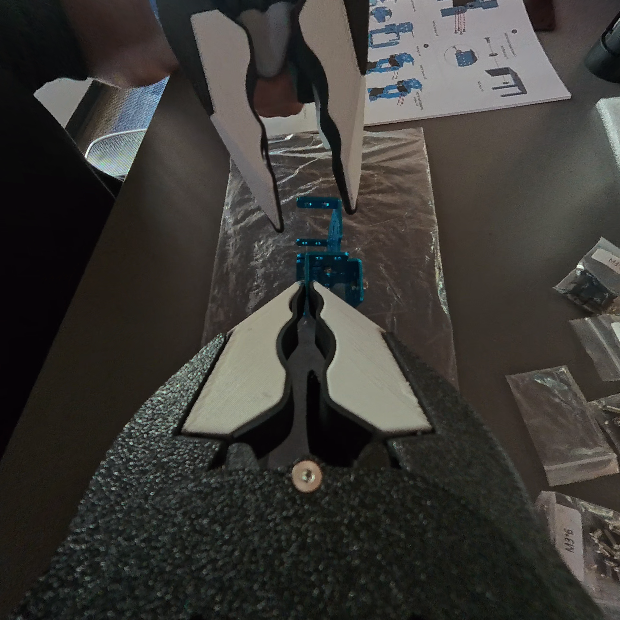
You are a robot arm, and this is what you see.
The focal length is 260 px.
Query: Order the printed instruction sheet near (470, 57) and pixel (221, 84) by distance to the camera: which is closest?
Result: Pixel (221, 84)
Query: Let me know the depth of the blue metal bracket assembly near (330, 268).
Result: 147 mm
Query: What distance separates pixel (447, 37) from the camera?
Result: 274 mm
